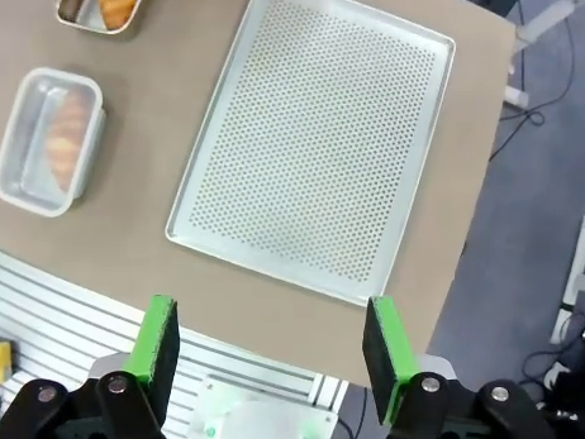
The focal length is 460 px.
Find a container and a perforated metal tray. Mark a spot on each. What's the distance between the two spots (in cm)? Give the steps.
Container: pixel (25, 182), depth ≈ 61.0 cm
Perforated metal tray: pixel (299, 186), depth ≈ 61.9 cm
Offset across the image ≈ 40.2 cm
Depth offset = 61.9 − 61.0 = 0.9 cm
Distance = √(offset across the image² + depth offset²) = √(40.2² + 0.9²) = 40.2 cm
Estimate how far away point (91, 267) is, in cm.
61.2
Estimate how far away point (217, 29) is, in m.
0.633
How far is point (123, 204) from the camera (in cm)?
61.8
